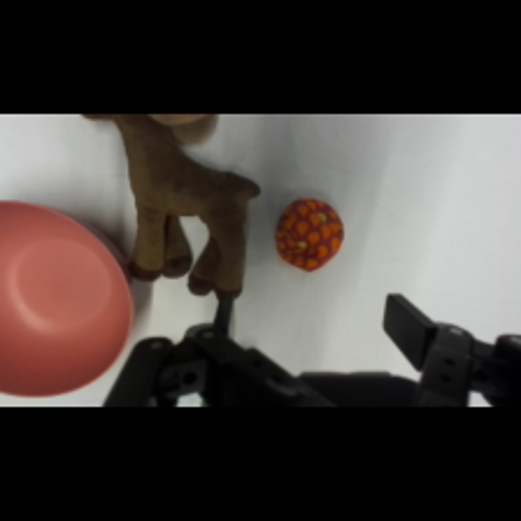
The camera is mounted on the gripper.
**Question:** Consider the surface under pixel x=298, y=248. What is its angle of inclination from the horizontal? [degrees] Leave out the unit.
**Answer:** 56

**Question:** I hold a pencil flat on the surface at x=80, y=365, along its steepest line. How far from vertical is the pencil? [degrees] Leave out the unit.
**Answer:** 26

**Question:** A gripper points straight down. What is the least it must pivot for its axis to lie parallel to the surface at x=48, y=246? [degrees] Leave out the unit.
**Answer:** 83

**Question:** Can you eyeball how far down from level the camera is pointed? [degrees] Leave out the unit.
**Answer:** 76

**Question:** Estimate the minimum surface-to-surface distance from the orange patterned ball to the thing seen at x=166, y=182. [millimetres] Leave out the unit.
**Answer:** 25

